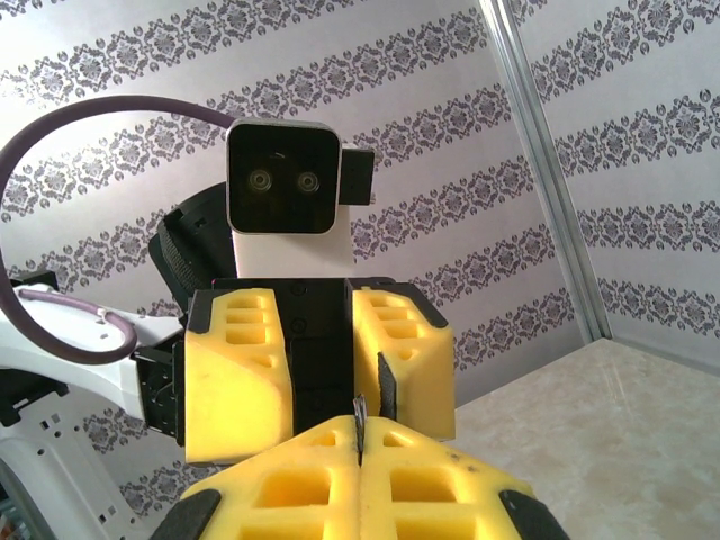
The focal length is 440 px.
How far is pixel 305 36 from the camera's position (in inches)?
28.60

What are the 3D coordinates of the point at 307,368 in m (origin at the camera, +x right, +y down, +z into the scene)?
(-0.021, 0.037, 0.175)

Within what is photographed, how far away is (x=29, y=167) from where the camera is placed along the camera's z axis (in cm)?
67.7

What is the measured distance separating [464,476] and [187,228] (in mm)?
207

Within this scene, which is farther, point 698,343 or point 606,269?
point 606,269

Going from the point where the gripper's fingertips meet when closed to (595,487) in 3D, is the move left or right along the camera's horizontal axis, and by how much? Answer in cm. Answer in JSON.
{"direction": "right", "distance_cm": 27.0}

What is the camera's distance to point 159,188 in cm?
71.1

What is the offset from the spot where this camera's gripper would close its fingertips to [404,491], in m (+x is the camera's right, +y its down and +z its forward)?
(0.007, 0.000, -0.022)

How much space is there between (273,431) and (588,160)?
2.541ft

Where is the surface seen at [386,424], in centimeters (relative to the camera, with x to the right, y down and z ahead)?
(0.5, 2.9, 8.6)

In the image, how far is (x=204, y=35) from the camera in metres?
0.698

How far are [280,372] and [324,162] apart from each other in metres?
0.097

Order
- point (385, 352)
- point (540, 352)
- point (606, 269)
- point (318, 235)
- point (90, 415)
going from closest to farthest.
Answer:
point (385, 352)
point (318, 235)
point (90, 415)
point (606, 269)
point (540, 352)

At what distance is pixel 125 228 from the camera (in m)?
0.709

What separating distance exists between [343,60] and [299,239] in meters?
0.653

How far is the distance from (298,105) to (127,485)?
0.704 meters

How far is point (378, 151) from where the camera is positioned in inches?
30.25

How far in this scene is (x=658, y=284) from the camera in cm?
68.7

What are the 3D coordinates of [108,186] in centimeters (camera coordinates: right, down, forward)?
(-40.0, -14.1, 69.8)

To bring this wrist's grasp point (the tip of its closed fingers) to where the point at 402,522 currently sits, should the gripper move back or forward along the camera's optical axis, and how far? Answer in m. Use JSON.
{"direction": "back", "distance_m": 0.036}

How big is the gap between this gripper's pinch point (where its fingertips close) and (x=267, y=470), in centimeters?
2.8

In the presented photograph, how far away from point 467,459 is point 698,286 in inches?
28.16

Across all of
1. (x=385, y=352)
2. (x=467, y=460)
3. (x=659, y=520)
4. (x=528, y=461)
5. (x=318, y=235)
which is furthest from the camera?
(x=528, y=461)

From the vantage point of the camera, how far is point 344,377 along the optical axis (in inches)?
6.99

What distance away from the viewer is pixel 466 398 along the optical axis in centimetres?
83.5

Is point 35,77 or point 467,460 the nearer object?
point 467,460

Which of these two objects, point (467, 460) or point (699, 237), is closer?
point (467, 460)
